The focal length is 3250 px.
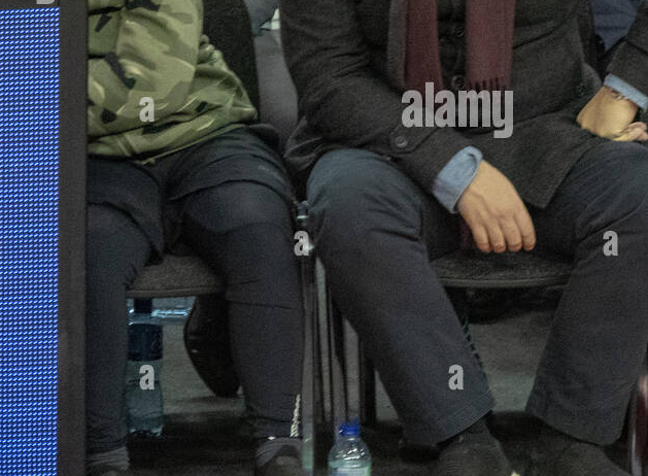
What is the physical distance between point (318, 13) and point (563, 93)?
48cm

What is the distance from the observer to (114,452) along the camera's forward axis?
516 centimetres

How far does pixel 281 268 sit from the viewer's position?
211 inches

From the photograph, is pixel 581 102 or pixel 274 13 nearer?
pixel 581 102

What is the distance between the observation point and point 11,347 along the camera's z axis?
388 cm

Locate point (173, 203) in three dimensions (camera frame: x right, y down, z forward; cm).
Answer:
(-26, -6, 557)

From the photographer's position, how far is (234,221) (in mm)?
5363

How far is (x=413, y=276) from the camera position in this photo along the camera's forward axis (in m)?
5.09

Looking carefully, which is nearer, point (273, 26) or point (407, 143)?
point (407, 143)

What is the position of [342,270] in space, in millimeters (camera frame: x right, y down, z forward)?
(29, 51, 5127)

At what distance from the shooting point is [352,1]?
5694 mm

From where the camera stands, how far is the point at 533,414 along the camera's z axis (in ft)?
16.9

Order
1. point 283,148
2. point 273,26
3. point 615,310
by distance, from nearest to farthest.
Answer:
point 615,310, point 283,148, point 273,26

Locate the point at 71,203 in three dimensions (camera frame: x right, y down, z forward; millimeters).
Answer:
(-302, -41, 3908)

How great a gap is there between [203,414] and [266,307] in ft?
5.58

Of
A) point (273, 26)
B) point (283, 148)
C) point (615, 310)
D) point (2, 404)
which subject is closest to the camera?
point (2, 404)

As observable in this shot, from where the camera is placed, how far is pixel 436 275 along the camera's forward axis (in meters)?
5.24

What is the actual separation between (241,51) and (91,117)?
0.88 m

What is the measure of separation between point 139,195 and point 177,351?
2.60 m

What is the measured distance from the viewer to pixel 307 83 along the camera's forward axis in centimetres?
564

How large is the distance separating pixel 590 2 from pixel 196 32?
49.3 inches

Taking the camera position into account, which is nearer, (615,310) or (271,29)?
(615,310)

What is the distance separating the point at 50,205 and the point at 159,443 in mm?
2701
